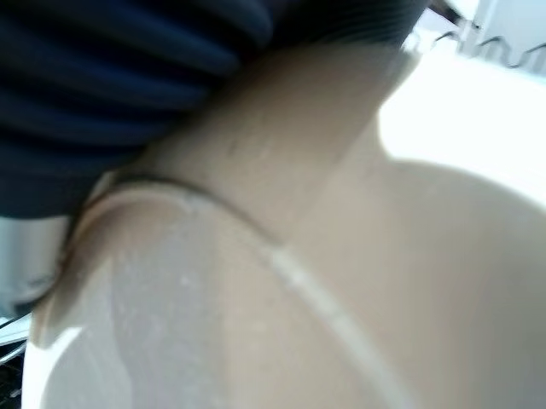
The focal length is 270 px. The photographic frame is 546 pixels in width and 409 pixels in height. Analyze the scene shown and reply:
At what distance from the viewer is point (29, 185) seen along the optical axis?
9.6 centimetres

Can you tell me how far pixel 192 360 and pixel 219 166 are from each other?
0.223ft

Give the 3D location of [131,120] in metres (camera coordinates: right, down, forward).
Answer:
(-0.034, -0.026, 0.072)

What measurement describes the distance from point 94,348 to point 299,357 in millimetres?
95

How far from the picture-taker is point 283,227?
75 mm

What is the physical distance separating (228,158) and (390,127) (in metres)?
0.05

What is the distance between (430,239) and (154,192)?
82 millimetres

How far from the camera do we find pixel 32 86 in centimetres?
6.8

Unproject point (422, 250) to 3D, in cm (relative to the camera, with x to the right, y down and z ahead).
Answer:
(3.9, 0.8, 6.6)

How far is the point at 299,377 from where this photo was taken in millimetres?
76

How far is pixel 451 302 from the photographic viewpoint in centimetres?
6.2

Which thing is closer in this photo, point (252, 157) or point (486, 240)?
point (486, 240)

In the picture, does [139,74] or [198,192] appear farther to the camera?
[198,192]

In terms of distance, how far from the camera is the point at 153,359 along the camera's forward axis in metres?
0.11

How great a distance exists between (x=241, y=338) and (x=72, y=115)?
0.08 meters

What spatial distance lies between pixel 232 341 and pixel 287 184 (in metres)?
0.05

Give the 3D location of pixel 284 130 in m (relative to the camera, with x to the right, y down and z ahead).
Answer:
(0.007, -0.026, 0.082)

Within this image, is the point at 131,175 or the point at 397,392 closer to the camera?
the point at 397,392

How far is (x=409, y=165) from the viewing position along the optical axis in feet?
0.22

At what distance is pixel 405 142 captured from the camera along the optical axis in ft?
0.23

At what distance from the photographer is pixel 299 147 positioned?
3.13 inches
